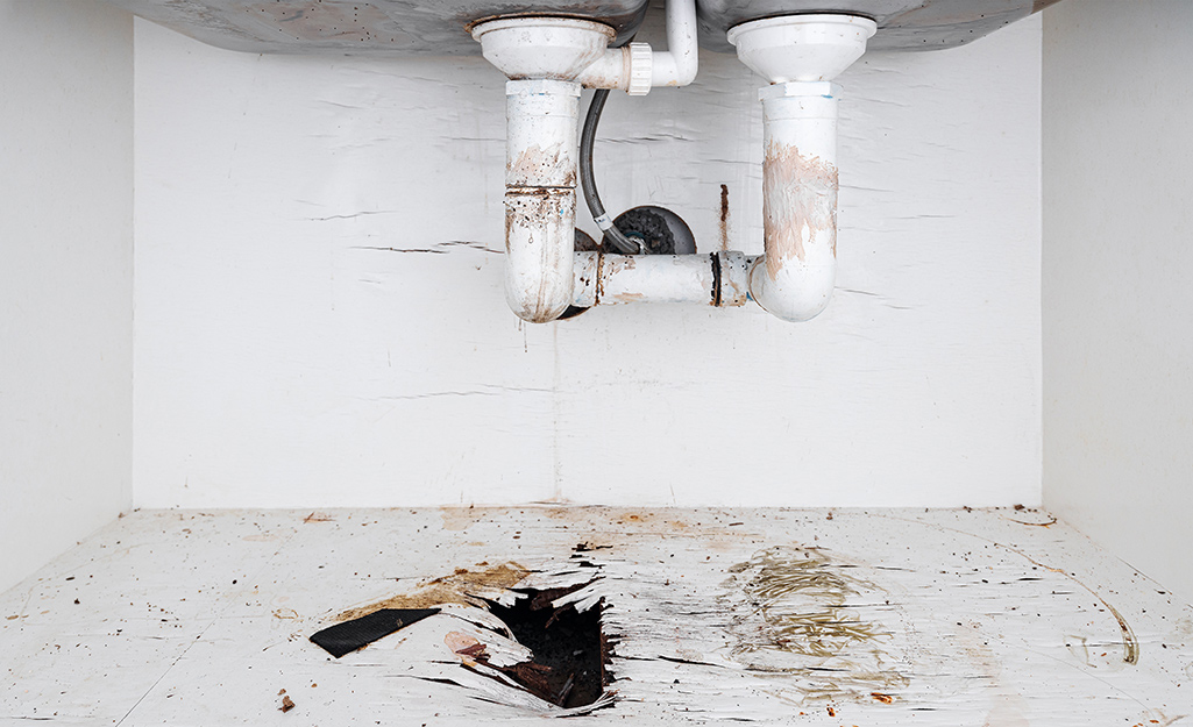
Input: Across, is the horizontal drain pipe at (662, 280) bigger than 2 cm? Reply YES or NO.
Output: YES
Input: Which is greater in size, the white pvc pipe at (539, 197) or the horizontal drain pipe at (662, 280)? Use a full sentence.
Output: Of the white pvc pipe at (539, 197) and the horizontal drain pipe at (662, 280), the one you would call bigger is the white pvc pipe.
Input: Could a parallel gripper set to 53 cm close around the sink drain pipe at (783, 168)? Reply YES or NO.
Output: YES
